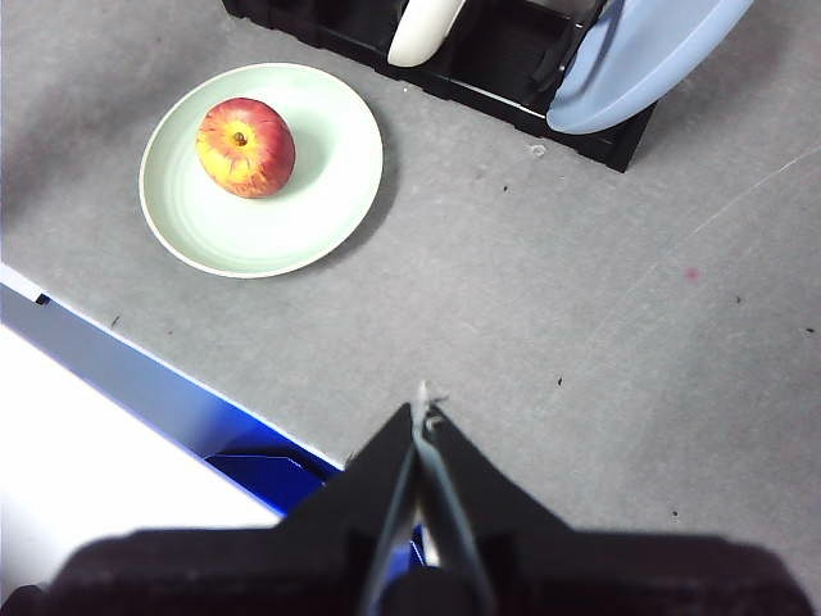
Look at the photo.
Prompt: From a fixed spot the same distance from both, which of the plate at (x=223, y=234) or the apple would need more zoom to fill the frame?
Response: the apple

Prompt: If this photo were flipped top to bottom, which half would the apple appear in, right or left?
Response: left

